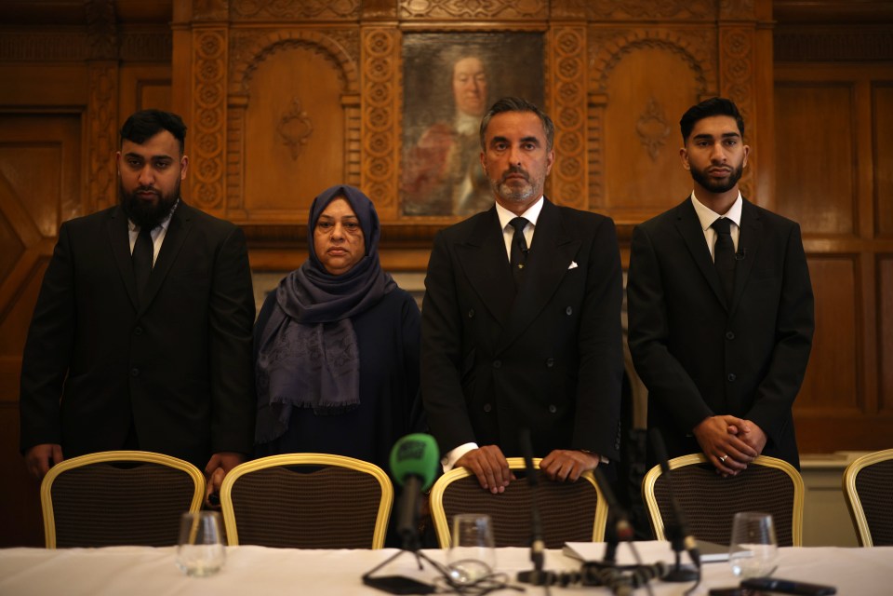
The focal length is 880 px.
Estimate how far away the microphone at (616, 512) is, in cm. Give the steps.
Opposite edges: (601, 467), (611, 563)
Physical span across the view ~ 16.7 cm
Span in pixels = sqrt((611 - 601)**2 + (563 - 467)**2) = 97 px
Distance from the camera = focal length * physical span / span in pixels = 880 * 16.7 / 97 = 151.5 cm
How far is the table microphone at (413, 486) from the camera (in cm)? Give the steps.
Opposite edges: (413, 433), (413, 548)
Physical span across the view ~ 18.5 cm
Span in pixels = 548 - 433 = 115 px
Distance from the camera = focal length * physical span / span in pixels = 880 * 18.5 / 115 = 141.6 cm
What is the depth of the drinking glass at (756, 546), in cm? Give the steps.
Opposite edges: (753, 512), (753, 578)
Physical span across the view ~ 12.5 cm
Span in pixels = 578 - 512 = 66 px
Distance from the camera = focal length * physical span / span in pixels = 880 * 12.5 / 66 = 166.7 cm
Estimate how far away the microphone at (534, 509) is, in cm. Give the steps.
Opposite edges: (526, 429), (539, 572)
Physical span across the view ~ 25.6 cm
Span in pixels = sqrt((539 - 526)**2 + (572 - 429)**2) = 144 px
Distance from the camera = focal length * physical span / span in pixels = 880 * 25.6 / 144 = 156.4 cm
